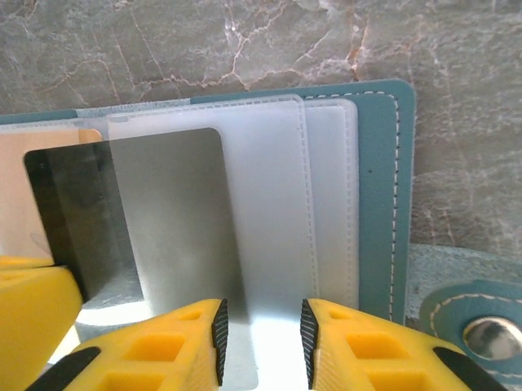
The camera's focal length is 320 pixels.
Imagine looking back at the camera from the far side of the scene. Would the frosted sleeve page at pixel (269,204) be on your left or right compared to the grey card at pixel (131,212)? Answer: left
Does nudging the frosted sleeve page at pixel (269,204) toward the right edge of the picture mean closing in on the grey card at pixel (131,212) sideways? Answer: no
